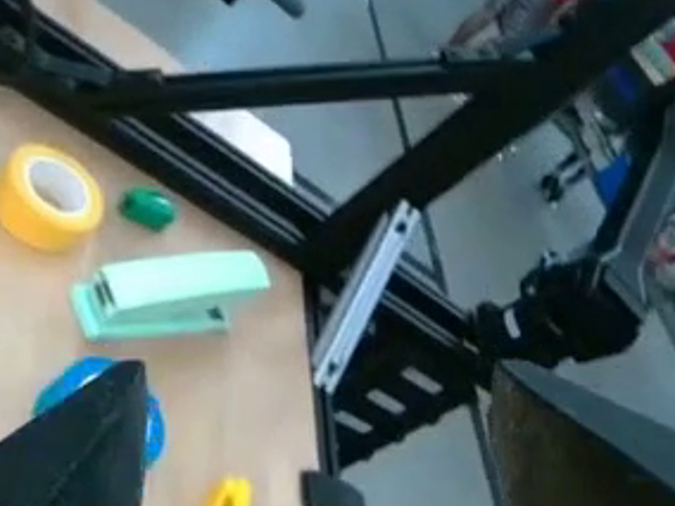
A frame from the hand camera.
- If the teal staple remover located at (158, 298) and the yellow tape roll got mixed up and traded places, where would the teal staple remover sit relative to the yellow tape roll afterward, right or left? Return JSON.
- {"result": "left"}
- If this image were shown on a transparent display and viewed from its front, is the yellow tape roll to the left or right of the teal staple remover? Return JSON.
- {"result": "left"}
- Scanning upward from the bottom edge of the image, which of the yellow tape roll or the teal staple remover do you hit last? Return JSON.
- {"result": "the yellow tape roll"}
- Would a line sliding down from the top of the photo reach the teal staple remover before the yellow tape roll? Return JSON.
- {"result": "no"}
